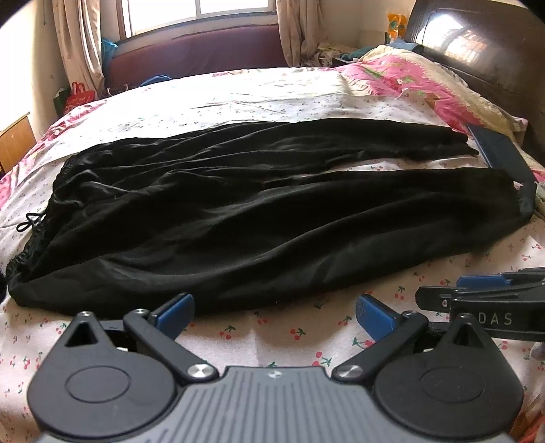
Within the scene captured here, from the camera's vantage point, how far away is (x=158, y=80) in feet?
4.80

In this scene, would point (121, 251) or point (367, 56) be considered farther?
point (367, 56)

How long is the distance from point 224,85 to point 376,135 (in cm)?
60.4

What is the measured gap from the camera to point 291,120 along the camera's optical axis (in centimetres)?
53.0

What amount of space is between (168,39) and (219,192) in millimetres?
2239

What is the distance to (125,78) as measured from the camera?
1.61 meters

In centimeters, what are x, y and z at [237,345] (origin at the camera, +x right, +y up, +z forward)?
(-2.8, -8.4, 18.2)

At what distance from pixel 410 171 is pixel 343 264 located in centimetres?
20.9

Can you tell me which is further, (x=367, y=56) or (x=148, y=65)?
(x=148, y=65)

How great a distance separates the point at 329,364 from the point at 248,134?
36.6 centimetres

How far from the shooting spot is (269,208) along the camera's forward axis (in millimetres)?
254

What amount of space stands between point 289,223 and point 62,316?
0.25m

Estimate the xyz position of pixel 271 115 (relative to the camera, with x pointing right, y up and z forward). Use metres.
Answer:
(-0.005, 0.277, 0.540)

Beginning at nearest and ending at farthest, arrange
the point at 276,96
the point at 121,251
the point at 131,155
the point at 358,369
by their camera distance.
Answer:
1. the point at 358,369
2. the point at 121,251
3. the point at 131,155
4. the point at 276,96

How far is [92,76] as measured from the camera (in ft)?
4.79

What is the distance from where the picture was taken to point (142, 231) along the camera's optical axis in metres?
0.24

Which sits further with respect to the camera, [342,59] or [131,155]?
[342,59]

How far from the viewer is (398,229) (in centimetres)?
24.9

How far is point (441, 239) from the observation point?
0.23 metres

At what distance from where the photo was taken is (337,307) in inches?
8.02

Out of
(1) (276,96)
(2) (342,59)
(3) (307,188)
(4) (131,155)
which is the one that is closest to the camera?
(3) (307,188)

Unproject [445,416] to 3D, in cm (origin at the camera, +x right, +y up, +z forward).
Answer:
(3.8, -4.0, 3.6)

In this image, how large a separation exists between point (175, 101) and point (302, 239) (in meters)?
0.69
